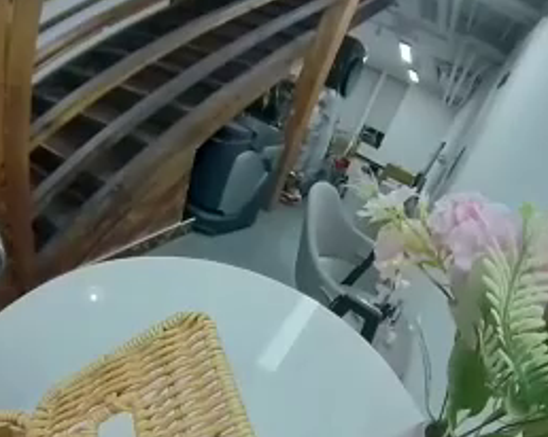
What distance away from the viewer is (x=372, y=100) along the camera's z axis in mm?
3727

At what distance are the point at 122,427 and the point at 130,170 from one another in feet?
4.25

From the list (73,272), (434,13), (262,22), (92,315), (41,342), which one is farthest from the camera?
(434,13)

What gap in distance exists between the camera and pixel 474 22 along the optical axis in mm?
2888

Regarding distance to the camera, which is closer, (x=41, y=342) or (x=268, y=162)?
(x=41, y=342)

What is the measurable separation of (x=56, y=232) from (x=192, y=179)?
91.5 cm

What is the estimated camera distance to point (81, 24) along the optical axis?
0.81m

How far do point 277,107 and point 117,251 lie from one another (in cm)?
173.9

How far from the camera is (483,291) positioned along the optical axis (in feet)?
0.46

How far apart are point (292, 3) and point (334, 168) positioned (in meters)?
1.99

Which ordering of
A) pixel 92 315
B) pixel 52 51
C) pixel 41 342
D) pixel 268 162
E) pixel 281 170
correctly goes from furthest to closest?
pixel 281 170
pixel 268 162
pixel 52 51
pixel 92 315
pixel 41 342

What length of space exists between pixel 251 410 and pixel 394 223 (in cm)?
24.0

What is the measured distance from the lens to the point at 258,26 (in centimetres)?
166.3

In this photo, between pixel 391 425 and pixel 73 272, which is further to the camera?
pixel 73 272

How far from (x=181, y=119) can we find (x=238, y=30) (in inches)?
21.94

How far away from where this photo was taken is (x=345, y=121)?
3856mm

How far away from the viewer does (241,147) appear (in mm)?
1912

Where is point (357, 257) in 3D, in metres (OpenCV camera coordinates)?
(0.327, 0.148, 1.222)

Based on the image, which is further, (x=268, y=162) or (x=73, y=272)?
(x=268, y=162)

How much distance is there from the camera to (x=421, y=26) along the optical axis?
3.35 m

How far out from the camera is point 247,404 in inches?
11.81

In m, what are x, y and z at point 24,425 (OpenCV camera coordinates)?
(-0.153, 0.114, 0.139)

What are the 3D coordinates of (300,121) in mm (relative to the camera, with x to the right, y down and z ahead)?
(201, -759, 2538)
